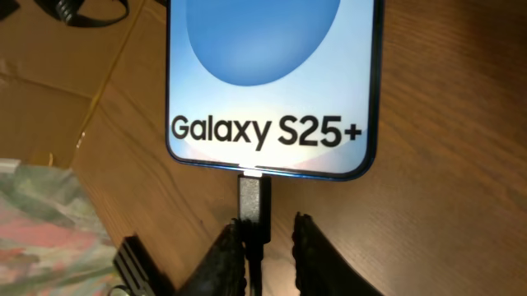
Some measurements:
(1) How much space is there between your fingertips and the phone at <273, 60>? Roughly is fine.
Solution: 6 cm
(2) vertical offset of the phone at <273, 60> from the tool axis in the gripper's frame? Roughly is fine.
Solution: 6 cm up
